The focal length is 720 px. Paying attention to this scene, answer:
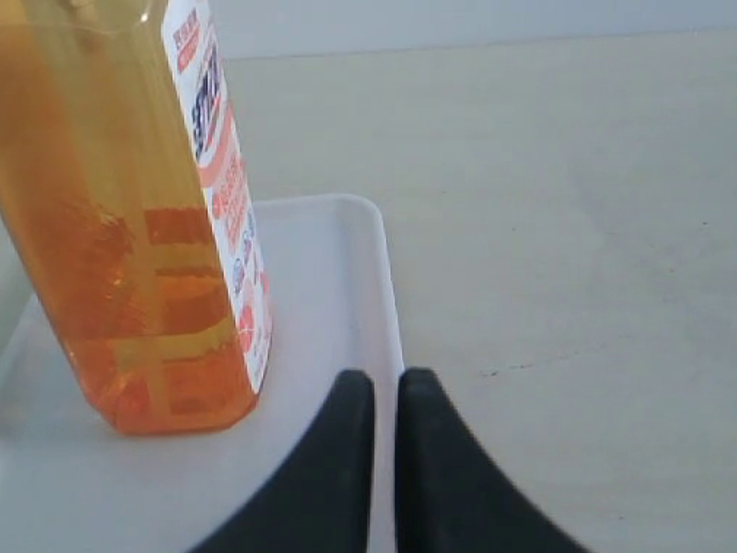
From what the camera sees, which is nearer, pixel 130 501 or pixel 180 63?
pixel 180 63

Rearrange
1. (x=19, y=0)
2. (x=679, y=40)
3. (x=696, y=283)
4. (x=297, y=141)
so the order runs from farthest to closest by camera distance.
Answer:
(x=679, y=40)
(x=297, y=141)
(x=696, y=283)
(x=19, y=0)

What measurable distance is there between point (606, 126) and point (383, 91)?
188mm

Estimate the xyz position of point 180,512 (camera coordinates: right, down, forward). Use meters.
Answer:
(-0.078, 0.097, 0.312)

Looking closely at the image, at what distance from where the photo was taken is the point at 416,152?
52.6 cm

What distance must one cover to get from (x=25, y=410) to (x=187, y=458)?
0.09 m

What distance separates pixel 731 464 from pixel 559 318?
0.11 meters

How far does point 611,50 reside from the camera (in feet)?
2.11

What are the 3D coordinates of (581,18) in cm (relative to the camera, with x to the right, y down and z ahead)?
(19.9, -24.2, 65.8)

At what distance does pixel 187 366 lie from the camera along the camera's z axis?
31.6 centimetres

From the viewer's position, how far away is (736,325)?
36.9 cm

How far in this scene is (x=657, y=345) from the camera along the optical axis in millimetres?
363

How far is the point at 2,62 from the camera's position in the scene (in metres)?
0.23

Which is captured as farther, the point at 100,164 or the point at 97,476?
the point at 97,476

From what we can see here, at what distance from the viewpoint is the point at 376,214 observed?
1.501 feet

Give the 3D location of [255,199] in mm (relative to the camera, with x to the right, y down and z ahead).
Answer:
(-77, -52, 490)

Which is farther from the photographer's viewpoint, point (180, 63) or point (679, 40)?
point (679, 40)

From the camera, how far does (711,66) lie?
0.60 metres

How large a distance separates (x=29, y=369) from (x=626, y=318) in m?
0.31

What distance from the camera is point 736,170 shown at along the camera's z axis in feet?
1.57

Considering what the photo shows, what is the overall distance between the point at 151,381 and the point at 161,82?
13.9cm

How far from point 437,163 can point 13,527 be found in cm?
33.5

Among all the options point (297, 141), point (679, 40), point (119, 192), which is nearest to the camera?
point (119, 192)
